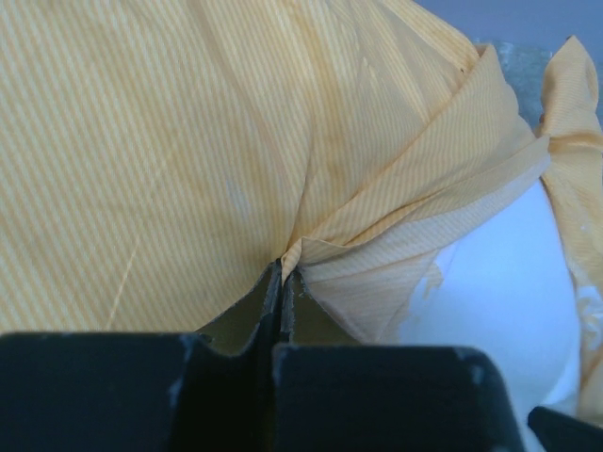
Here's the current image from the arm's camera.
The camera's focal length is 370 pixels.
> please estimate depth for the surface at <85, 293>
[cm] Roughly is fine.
13cm
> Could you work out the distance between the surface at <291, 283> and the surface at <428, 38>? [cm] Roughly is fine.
18cm
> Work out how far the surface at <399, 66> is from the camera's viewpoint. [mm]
193mm
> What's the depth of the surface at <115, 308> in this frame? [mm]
129mm
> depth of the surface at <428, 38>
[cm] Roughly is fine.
22cm
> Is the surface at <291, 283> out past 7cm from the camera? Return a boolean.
true
